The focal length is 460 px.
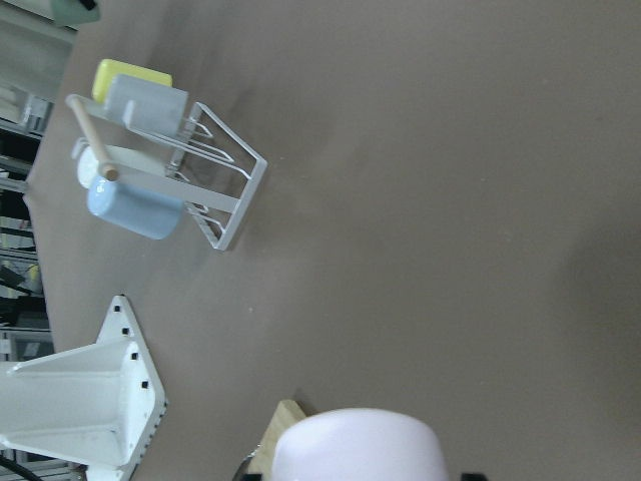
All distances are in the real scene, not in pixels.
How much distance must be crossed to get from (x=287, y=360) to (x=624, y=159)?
342mm

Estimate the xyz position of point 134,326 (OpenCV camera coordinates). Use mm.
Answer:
(-302, 141, 748)

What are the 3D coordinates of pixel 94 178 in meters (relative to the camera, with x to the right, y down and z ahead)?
(-0.259, -0.069, 0.528)

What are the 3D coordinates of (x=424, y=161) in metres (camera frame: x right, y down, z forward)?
(0.088, -0.066, 0.398)

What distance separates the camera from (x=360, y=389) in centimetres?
40.4

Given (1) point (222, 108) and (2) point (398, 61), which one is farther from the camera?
(1) point (222, 108)

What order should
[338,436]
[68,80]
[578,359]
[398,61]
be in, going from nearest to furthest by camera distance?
[338,436]
[578,359]
[398,61]
[68,80]

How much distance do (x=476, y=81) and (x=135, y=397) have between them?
0.620 m

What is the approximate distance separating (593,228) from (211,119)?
557 millimetres

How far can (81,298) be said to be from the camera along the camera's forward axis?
39.20 inches

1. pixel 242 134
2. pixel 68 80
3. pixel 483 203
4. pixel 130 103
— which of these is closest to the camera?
pixel 483 203

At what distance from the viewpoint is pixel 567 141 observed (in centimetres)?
31.3

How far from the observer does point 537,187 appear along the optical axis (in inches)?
12.68

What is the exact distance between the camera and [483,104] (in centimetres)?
36.5

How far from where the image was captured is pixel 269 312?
514 mm

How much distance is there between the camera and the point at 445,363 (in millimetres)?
349

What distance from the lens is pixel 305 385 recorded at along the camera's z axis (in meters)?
0.452

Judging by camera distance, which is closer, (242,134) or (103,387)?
(242,134)

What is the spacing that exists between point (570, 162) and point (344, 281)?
0.216 metres

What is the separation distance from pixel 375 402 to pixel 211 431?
258 millimetres

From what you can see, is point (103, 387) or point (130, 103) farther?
point (103, 387)

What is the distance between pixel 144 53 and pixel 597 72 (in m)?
0.916

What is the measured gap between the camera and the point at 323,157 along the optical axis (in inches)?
19.49
